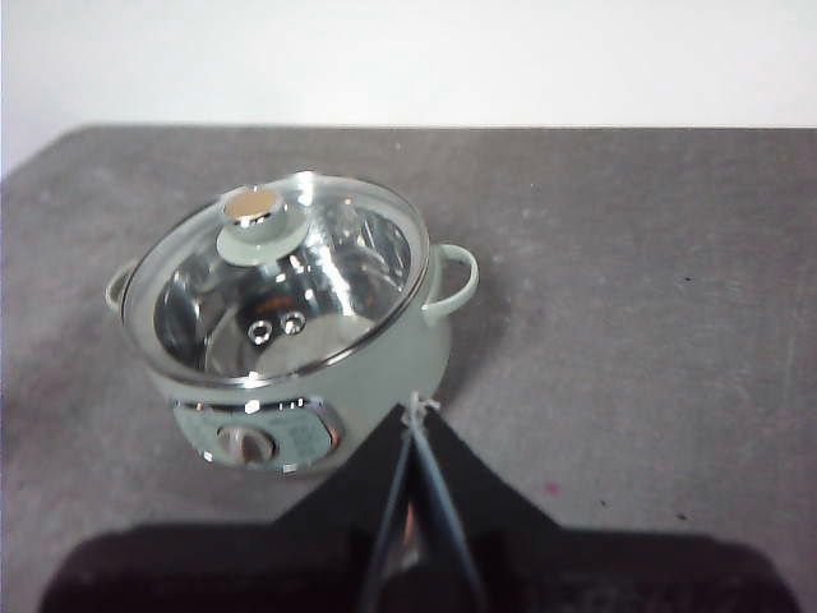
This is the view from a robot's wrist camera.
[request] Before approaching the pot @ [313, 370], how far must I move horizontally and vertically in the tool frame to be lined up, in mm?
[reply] left by 67 millimeters / down by 100 millimeters
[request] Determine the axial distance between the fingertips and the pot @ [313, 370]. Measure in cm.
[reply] about 21.2 centimeters
